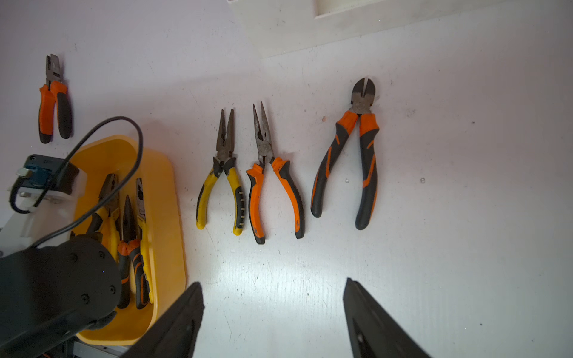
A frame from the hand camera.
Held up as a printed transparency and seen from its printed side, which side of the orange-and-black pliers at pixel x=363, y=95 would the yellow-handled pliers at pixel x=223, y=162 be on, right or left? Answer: left
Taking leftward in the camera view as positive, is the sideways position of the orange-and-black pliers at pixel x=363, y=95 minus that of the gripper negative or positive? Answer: negative
